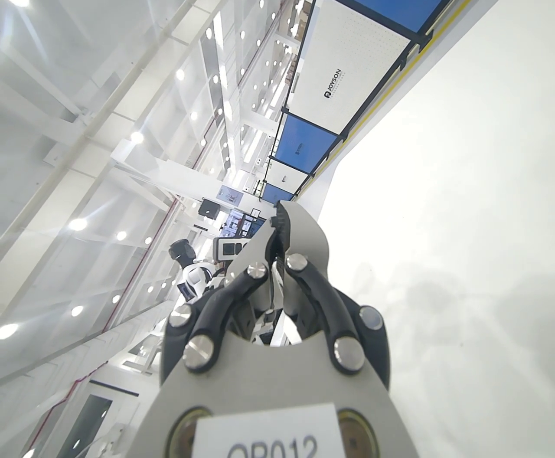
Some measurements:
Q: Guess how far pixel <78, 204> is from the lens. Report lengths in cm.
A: approximately 342.4 centimetres
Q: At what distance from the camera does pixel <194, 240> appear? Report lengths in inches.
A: approximately 243.4 inches
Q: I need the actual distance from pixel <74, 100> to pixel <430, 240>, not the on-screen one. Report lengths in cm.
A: approximately 521.9 centimetres
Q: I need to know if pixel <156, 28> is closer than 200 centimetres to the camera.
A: nope
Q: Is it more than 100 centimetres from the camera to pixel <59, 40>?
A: yep
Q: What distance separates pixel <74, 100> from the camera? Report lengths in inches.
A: approximately 129.1 inches
